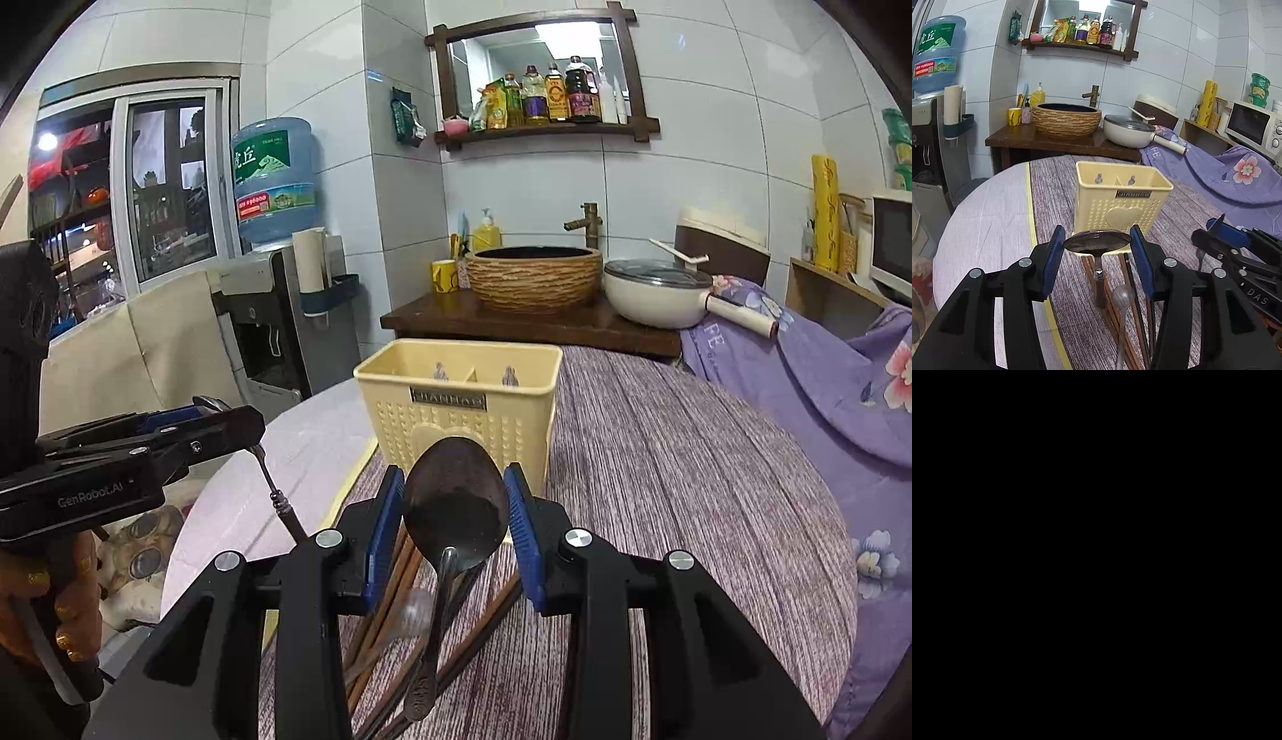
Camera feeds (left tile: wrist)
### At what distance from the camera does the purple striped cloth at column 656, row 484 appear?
Roughly 30.6 cm from the viewpoint.

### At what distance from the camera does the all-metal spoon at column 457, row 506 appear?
Roughly 10.3 cm from the viewpoint.

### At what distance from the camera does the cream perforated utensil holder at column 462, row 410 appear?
Roughly 22.5 cm from the viewpoint.

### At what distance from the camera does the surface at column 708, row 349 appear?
Roughly 60.8 cm from the viewpoint.

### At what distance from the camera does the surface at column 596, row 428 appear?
Roughly 40.9 cm from the viewpoint.

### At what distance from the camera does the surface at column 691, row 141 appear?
Roughly 71.1 cm from the viewpoint.

